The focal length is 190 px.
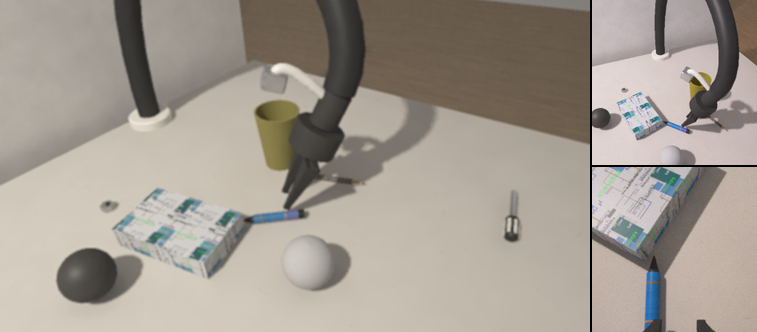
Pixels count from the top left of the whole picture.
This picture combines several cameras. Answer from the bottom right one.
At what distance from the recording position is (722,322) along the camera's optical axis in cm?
18.4

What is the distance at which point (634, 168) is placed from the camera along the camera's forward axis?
0.212 m

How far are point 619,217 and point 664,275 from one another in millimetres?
76

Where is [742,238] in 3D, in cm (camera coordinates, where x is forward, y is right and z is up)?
(21.3, 7.8, 1.2)

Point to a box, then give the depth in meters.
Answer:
[636,194], 0.200 meters

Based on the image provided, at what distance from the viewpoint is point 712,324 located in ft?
0.604

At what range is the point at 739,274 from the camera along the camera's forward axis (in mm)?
199

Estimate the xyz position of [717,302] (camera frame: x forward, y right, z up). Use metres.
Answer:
(0.191, 0.045, -0.055)

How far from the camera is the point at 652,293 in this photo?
0.606ft

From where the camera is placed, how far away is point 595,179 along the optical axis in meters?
0.210

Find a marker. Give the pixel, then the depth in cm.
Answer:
(652, 295), 18.4 cm

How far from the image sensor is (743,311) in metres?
0.186

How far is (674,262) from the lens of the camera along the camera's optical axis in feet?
0.686
